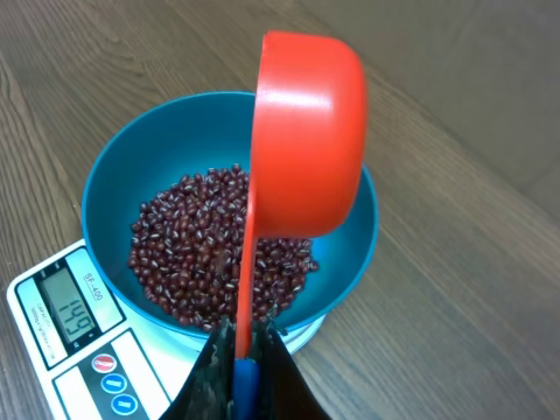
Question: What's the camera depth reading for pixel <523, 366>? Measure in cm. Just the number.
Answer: 29.4

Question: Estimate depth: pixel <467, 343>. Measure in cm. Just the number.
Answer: 29.7

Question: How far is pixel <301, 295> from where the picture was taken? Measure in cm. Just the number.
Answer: 24.9

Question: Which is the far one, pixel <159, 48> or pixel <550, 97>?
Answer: pixel <159, 48>

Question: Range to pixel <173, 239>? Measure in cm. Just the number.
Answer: 24.0

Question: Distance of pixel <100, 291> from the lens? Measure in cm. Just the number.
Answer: 25.4

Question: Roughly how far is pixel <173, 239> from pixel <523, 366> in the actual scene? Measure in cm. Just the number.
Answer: 27.4

